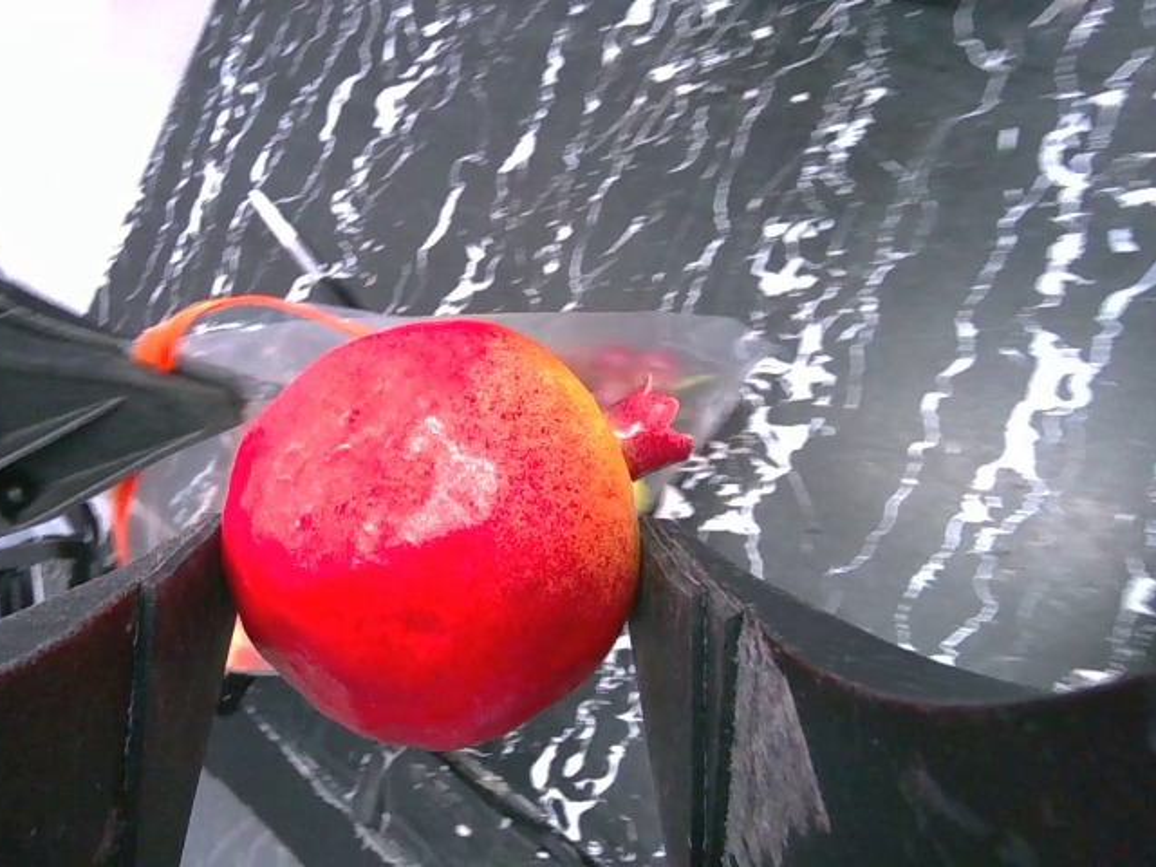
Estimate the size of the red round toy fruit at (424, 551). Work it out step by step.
Actual span ≈ 6.8 cm
Opposite edges: (353, 729), (512, 331)
Span in the image = √((512 − 353)² + (729 − 331)²) = 429 px
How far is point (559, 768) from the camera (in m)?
0.43
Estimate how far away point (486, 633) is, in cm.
11.1
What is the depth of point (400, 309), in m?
0.53
